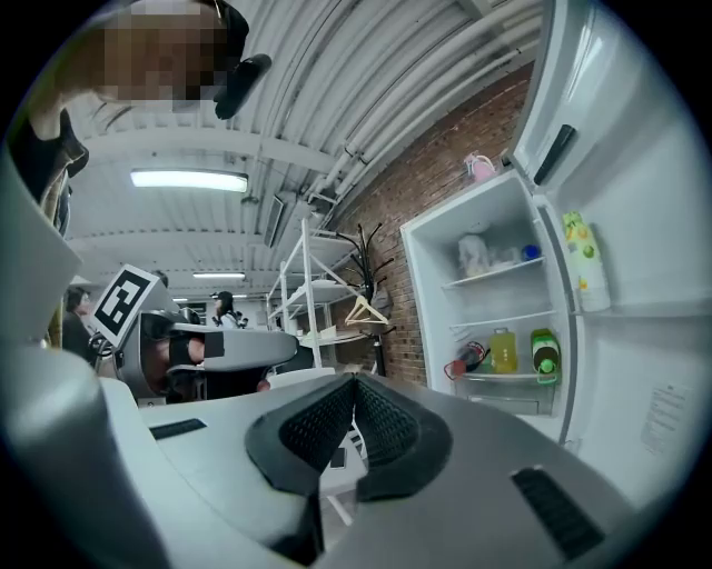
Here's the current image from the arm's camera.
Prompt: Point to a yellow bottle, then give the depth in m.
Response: [504, 351], 0.48m

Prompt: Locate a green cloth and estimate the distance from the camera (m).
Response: There isn't a green cloth in this view.

